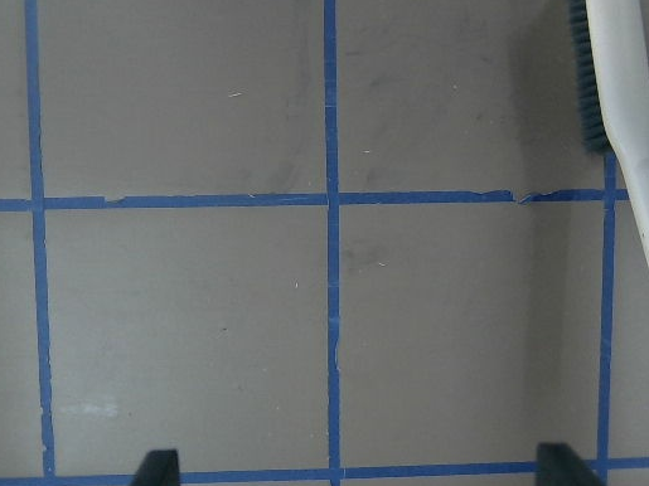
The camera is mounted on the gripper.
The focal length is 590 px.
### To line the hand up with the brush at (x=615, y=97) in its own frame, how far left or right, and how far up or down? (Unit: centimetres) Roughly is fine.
21 centimetres right, then 14 centimetres up

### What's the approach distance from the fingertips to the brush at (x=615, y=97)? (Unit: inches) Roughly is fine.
12 inches

